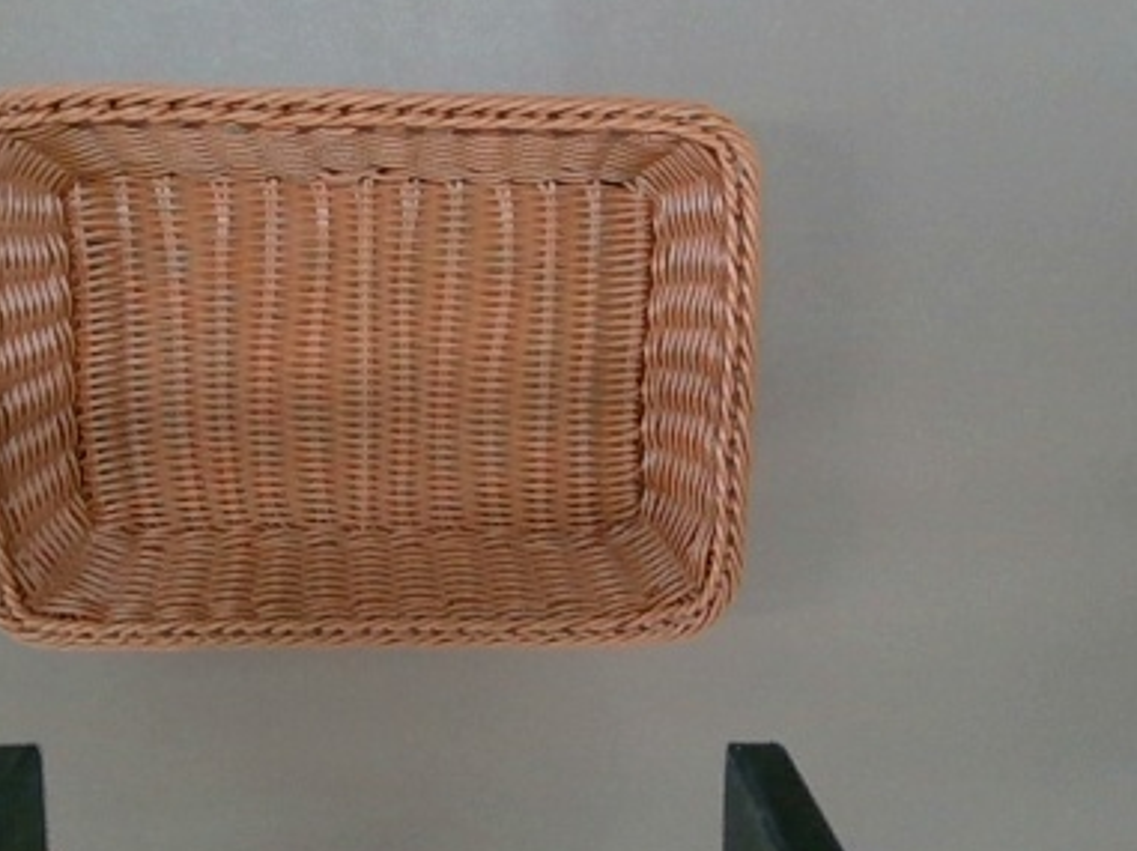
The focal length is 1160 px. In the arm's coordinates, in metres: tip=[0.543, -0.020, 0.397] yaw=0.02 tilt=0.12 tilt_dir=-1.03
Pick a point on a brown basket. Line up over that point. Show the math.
Brown basket: at (326, 365)
Where the gripper would land: (389, 307)
Gap right in the image ≈ -0.031 m
Gap up in the image ≈ -0.026 m
Image right, in the arm's axes = (cos(yaw), sin(yaw)) = (cos(0.02), sin(0.02)) = (1.000, 0.020)
Image up, in the arm's axes = (-sin(yaw), cos(yaw)) = (-0.020, 1.000)
Move = gap right × image right + gap up × image up = -0.031 × (1.000, 0.020) + (-0.026) × (-0.020, 1.000) = (-0.030, -0.027) m
New position = tip + move = (0.543, -0.020) + (-0.030, -0.027) = (0.513, -0.047) m
Length of the move = √((-0.030)² + (-0.027)²) = 0.040 m
Lined up already (within 0.02 m)? 0.040 ≥ 0.02, so no
